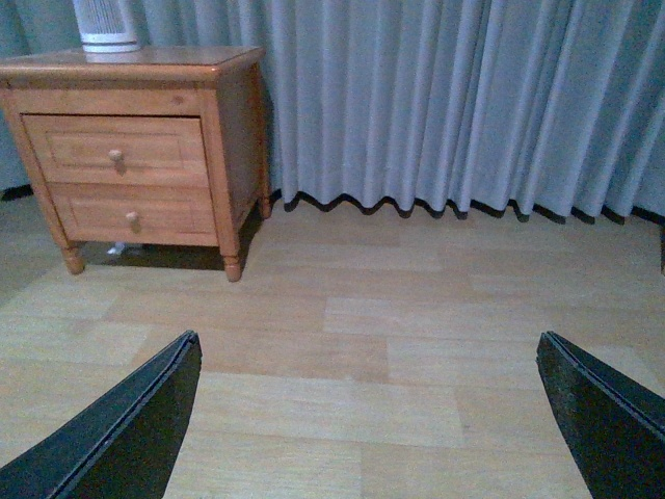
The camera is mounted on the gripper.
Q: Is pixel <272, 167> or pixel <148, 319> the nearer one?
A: pixel <148, 319>
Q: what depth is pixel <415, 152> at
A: 1278 millimeters
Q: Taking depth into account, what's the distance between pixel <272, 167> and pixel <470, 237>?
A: 663 millimeters
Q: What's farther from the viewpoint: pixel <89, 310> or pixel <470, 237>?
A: pixel <470, 237>
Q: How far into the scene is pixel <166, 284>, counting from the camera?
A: 1038 millimeters
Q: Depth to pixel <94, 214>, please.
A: 976 millimeters
